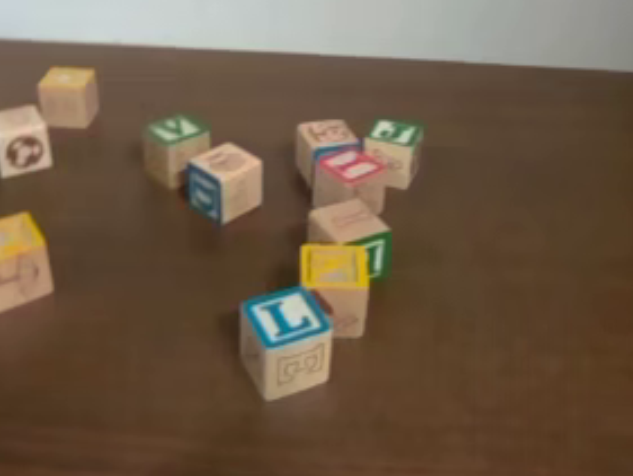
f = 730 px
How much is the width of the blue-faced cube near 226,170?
4 cm
